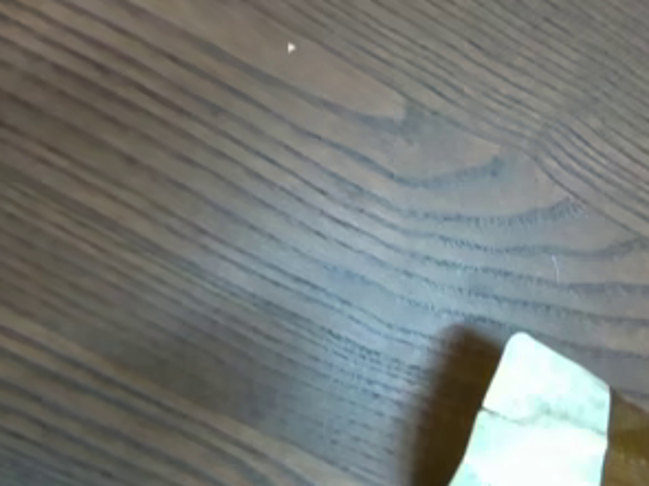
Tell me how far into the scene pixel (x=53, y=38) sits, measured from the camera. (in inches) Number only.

9.0

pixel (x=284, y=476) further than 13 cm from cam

yep

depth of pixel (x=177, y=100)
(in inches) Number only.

9.3

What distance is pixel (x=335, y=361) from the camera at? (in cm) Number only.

24.0

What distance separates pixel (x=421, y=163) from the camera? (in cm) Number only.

24.9

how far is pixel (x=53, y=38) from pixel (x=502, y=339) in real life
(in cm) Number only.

17.9

